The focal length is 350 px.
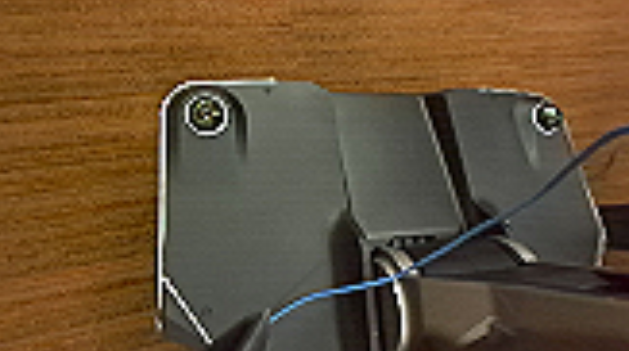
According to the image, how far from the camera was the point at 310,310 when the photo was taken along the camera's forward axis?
15.45 inches

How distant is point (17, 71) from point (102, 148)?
0.220m

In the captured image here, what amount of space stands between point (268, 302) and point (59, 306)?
458 mm

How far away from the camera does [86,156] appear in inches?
25.51

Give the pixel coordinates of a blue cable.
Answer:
(495, 221)

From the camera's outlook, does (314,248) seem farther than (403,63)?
No

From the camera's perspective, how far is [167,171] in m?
0.421

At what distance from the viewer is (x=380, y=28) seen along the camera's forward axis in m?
0.856

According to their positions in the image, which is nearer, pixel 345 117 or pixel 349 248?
pixel 349 248

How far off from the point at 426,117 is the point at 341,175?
21.9 cm

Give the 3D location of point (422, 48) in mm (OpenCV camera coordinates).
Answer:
(256, -303, 831)

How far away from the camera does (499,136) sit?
569 mm

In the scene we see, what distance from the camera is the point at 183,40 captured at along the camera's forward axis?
0.766 metres

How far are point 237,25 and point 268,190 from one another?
0.534 m

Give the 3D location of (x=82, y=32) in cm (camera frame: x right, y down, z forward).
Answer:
(-47.3, -29.3, 71.9)

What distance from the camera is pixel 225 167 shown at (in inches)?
17.30

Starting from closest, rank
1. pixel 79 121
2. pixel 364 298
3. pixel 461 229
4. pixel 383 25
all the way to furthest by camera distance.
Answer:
pixel 364 298
pixel 461 229
pixel 79 121
pixel 383 25

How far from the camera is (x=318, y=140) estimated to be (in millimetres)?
477
